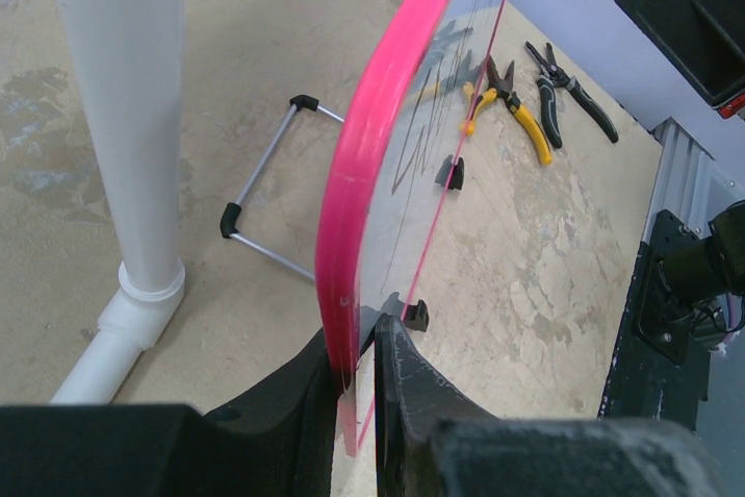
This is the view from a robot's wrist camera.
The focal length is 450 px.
Q: remaining gripper advance to the white pipe at x=123, y=30? Roughly is fine.
A: 3 centimeters
Q: sideways move needed to align with the white pipe at x=123, y=30? Roughly is fine.
A: left 5 centimeters
